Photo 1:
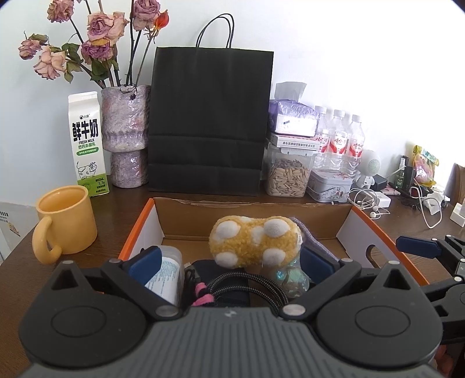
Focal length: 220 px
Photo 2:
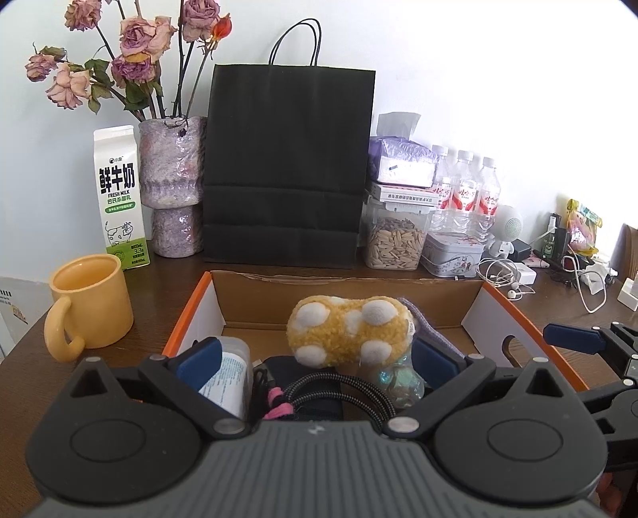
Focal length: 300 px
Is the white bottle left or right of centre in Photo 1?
Right
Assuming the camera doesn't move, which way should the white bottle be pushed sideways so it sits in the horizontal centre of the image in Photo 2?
Left
